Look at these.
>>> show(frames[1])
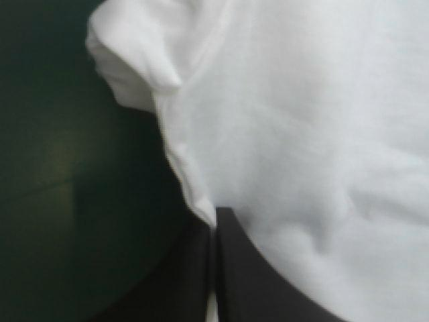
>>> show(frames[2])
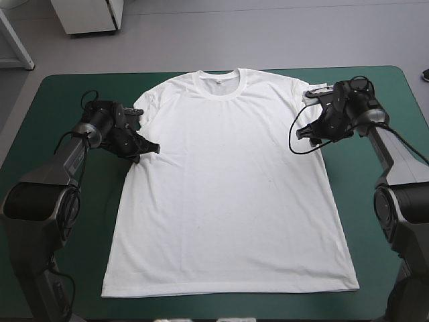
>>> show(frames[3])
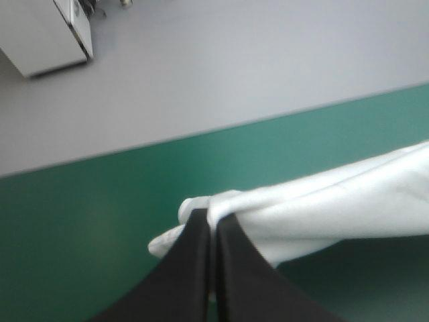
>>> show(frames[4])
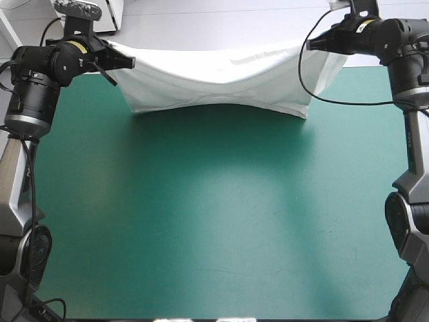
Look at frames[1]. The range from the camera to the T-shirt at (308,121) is 12.6 centimetres.
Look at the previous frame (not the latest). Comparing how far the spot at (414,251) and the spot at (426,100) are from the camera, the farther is the spot at (426,100).
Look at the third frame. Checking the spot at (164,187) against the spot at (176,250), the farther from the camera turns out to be the spot at (164,187).
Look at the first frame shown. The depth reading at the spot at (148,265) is 13.2 centimetres.
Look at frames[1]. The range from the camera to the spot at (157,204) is 12.8 centimetres.
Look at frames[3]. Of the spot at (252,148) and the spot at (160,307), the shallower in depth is the spot at (160,307).
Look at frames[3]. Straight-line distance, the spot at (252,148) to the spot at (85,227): 27.5 centimetres.
